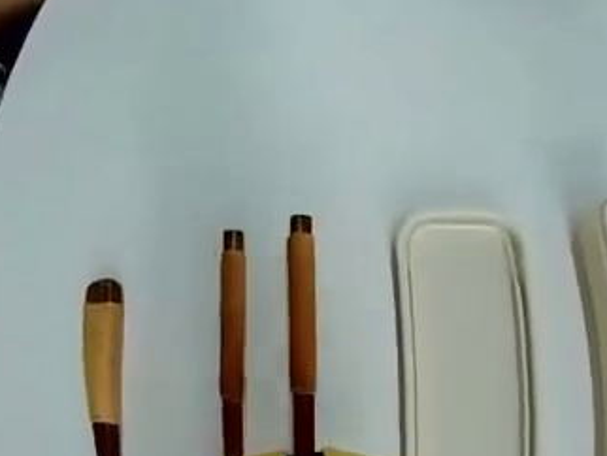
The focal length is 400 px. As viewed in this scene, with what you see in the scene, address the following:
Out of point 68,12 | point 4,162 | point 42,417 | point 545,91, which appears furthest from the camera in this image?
point 68,12

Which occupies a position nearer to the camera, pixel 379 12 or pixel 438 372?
pixel 438 372

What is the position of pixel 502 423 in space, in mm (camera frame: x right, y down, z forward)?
(79, 74, 128)

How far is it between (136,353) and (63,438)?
5.1 centimetres

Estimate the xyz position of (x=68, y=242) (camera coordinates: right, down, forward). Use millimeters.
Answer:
(-103, 4, 153)

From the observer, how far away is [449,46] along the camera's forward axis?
200mm

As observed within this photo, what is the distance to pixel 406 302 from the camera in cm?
14.5

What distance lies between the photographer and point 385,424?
12.9 centimetres

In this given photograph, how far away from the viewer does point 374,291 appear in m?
0.15

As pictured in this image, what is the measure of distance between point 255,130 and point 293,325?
0.09 m

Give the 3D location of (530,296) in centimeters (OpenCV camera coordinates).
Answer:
(9.6, 2.6, 14.7)

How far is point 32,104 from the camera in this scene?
0.18 m

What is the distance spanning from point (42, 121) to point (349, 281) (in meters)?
0.18

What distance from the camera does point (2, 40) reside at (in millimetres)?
384

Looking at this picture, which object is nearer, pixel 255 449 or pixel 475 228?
pixel 255 449

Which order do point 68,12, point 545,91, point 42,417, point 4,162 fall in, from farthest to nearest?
point 68,12, point 545,91, point 4,162, point 42,417

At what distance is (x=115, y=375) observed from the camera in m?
0.13

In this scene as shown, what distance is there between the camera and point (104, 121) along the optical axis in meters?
0.18

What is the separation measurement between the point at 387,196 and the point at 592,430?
14.2 centimetres

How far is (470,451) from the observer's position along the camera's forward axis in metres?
0.12

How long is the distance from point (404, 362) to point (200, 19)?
0.21m

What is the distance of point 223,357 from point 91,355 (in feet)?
0.17
